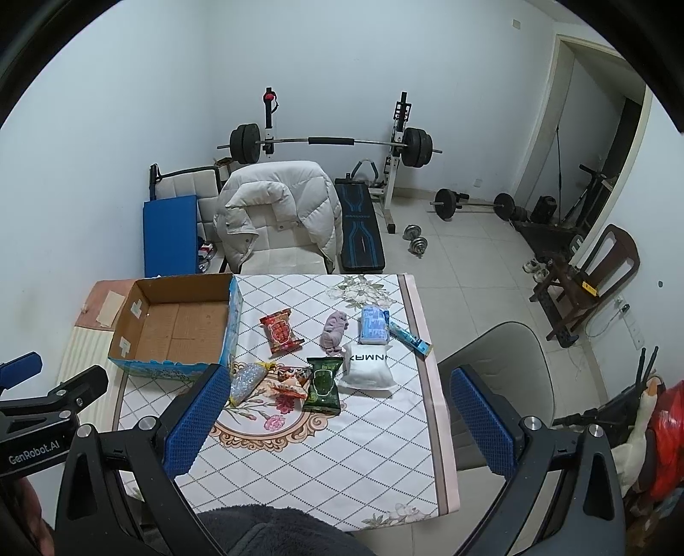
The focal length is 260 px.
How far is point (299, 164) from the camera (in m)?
1.053
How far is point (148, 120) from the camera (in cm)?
85.7
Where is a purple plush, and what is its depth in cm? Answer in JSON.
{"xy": [334, 332], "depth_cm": 62.8}
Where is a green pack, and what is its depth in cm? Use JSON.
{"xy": [324, 384], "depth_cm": 54.7}
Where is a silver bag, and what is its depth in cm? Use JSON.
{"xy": [246, 381], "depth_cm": 54.1}
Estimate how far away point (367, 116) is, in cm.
181.7
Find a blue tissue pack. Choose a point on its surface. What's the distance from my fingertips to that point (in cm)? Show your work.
Where the fingertips would meet: pixel (341, 362), depth: about 12.9 cm
Blue tissue pack: pixel (373, 325), depth: about 63.6 cm
Forward = object depth - fingertip depth = 63.6 - 12.9 = 50.7 cm
Right of the fingertips: about 8.1 cm
Down from the fingertips: about 5.0 cm
Total distance = sqrt(forward^2 + right^2 + down^2) = sqrt(50.7^2 + 8.1^2 + 5.0^2) = 51.6 cm
